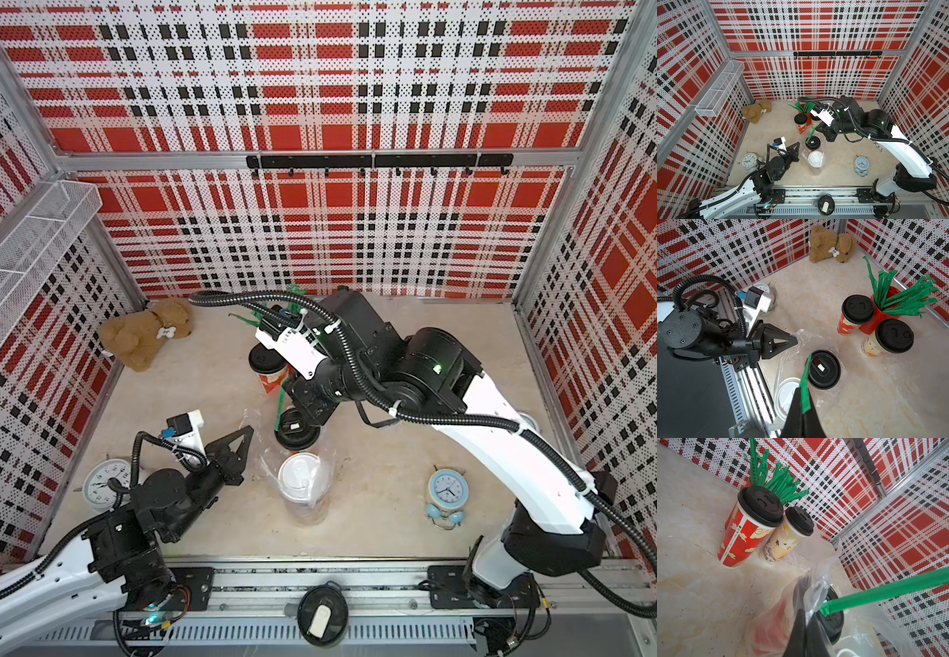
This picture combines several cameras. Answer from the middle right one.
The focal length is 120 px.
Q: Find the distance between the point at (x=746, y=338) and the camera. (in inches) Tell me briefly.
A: The z-distance from the camera to the point at (x=746, y=338) is 10.0in.
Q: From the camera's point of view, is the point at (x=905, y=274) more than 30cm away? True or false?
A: True
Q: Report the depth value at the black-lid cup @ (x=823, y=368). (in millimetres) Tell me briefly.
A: From the lens, the black-lid cup @ (x=823, y=368) is about 302mm away.
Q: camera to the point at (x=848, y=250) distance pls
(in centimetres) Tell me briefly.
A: The point at (x=848, y=250) appears at a camera distance of 55.3cm.
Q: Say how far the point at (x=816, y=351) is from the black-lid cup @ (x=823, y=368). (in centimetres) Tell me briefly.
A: The vector from the point at (x=816, y=351) to the black-lid cup @ (x=823, y=368) has a length of 4.3cm.
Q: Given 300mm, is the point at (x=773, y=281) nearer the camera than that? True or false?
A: False
